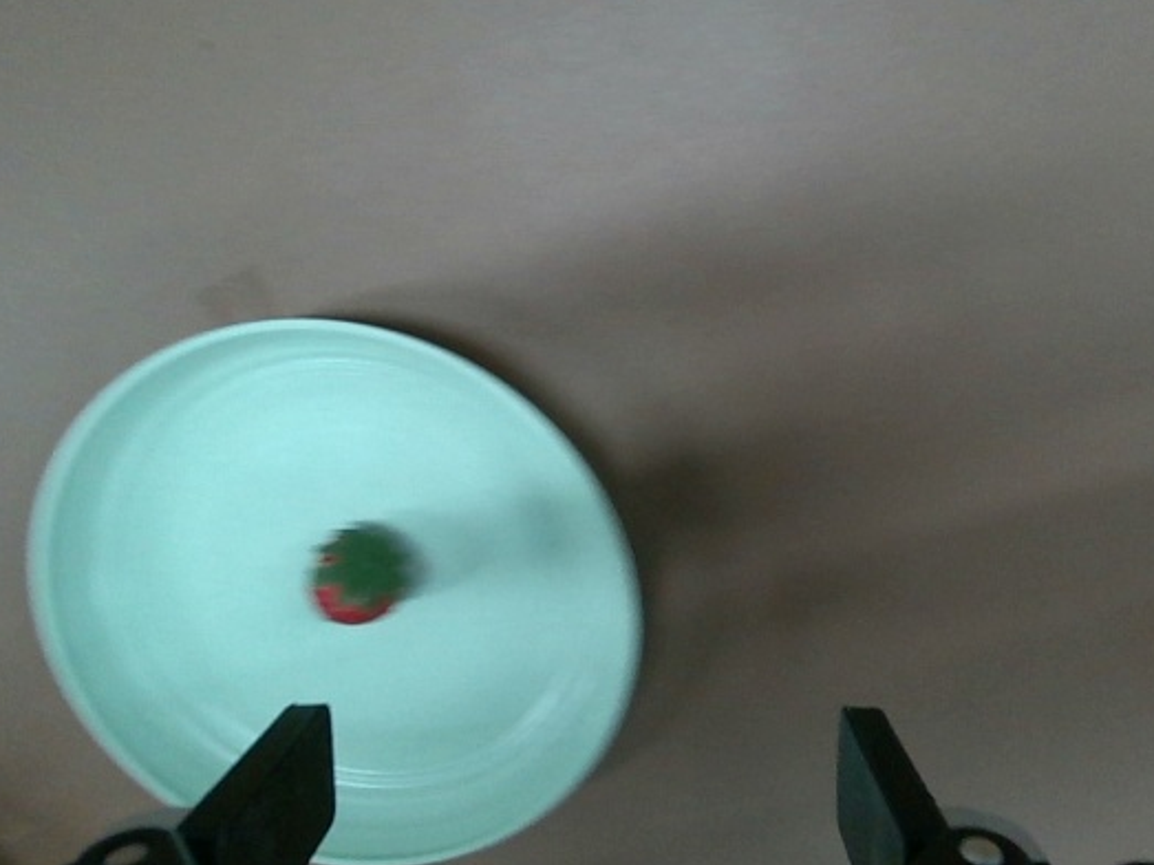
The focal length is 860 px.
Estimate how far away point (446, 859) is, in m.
0.299
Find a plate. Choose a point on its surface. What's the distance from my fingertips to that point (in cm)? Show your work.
Where the fingertips would meet: pixel (588, 725), depth ≈ 16.4 cm
Plate: pixel (129, 446), depth ≈ 27.4 cm
Forward = object depth - fingertip depth = 27.4 - 16.4 = 11.0 cm
Right of the fingertips ≈ -15.5 cm
Down from the fingertips ≈ -4.8 cm
Straight-line distance = √(forward² + right² + down²) = √(11.0² + (-15.5)² + (-4.8)²) = 19.6 cm
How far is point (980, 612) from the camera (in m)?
0.292
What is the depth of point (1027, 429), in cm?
27.5
